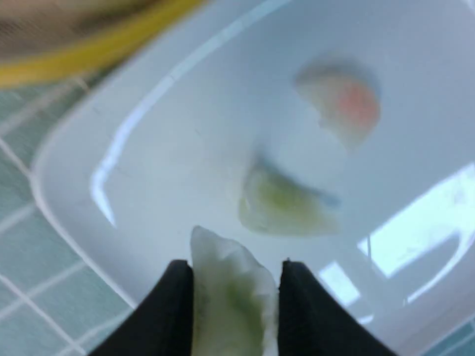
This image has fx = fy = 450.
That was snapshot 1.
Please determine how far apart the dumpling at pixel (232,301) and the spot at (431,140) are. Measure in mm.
around 176 millimeters
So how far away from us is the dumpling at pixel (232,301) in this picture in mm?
around 122 millimeters
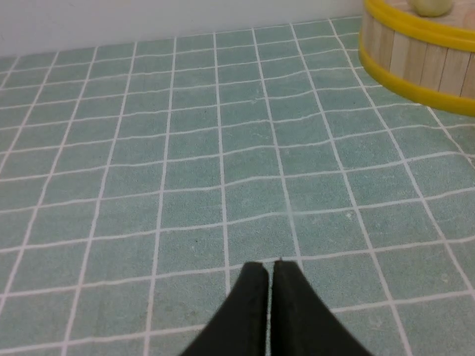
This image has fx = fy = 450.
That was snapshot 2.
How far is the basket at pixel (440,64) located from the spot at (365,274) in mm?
around 205 millimeters
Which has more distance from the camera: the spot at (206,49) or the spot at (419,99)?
the spot at (206,49)
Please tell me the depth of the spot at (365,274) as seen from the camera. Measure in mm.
around 271 millimeters
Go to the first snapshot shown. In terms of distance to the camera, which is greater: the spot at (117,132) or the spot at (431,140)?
the spot at (431,140)
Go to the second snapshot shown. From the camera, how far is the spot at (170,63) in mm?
around 505 millimeters
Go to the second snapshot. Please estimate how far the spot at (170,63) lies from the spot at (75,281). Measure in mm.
around 291 millimeters
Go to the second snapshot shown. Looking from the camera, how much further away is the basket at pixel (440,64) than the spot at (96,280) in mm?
around 80 millimeters
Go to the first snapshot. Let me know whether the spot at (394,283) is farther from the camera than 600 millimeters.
no
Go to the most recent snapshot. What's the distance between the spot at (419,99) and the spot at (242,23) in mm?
around 252 millimeters
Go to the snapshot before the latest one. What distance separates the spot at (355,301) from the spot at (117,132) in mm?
around 166 millimeters
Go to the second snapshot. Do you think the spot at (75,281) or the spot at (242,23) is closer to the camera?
the spot at (75,281)
